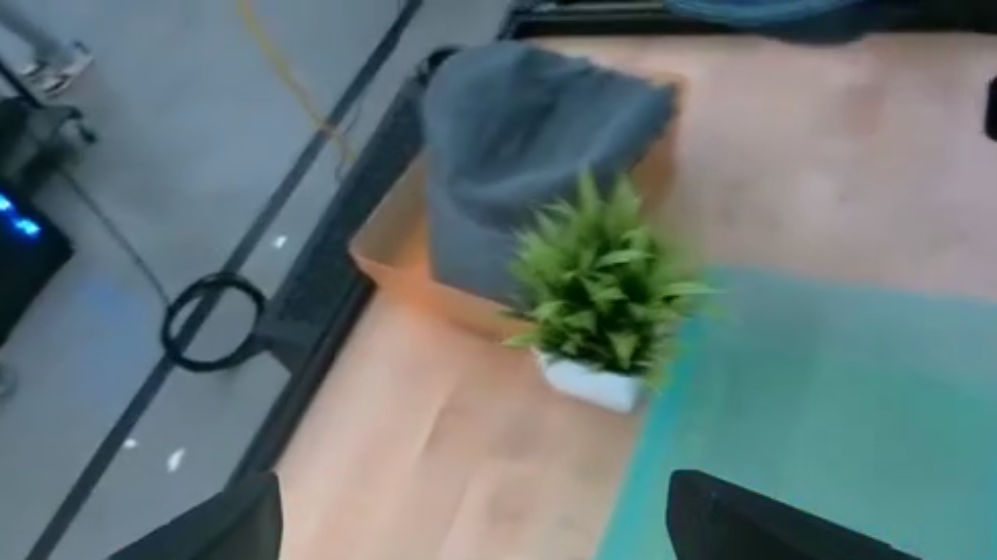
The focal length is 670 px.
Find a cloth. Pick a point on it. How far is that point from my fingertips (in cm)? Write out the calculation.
Where the fingertips would meet: at (467, 492), depth: about 11.0 cm
Cloth: at (538, 120), depth: about 48.7 cm
Forward = object depth - fingertip depth = 48.7 - 11.0 = 37.7 cm
Right of the fingertips: about 8.8 cm
Down from the fingertips: about -20.7 cm
Straight-line distance = sqrt(forward^2 + right^2 + down^2) = sqrt(37.7^2 + 8.8^2 + (-20.7)^2) = 43.9 cm
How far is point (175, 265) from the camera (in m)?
2.078
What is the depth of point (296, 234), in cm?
197.0
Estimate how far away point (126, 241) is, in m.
2.229
